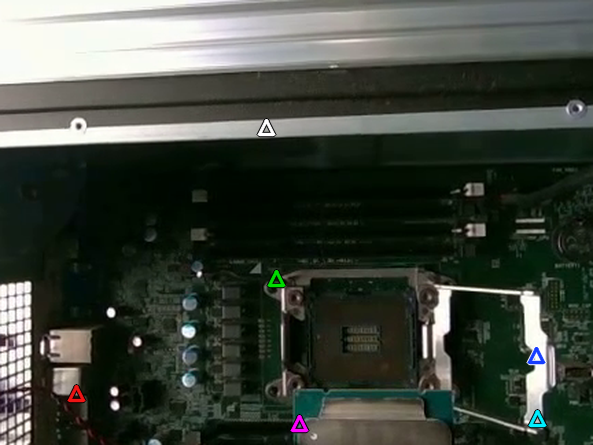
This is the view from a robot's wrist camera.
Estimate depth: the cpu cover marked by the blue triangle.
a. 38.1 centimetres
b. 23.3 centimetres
b

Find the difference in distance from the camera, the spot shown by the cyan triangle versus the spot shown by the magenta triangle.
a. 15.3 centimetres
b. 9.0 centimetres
b

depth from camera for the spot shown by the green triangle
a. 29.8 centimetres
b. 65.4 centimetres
a

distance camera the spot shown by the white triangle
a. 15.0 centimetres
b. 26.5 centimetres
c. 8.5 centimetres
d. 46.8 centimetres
a

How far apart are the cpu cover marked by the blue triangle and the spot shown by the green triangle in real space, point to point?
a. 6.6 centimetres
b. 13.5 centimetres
b

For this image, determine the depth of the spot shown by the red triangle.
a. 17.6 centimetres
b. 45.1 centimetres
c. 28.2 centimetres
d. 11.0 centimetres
c

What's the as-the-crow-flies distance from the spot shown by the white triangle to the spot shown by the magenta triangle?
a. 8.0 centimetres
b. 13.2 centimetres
a

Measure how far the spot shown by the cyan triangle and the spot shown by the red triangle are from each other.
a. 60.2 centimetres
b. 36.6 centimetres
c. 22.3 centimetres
c

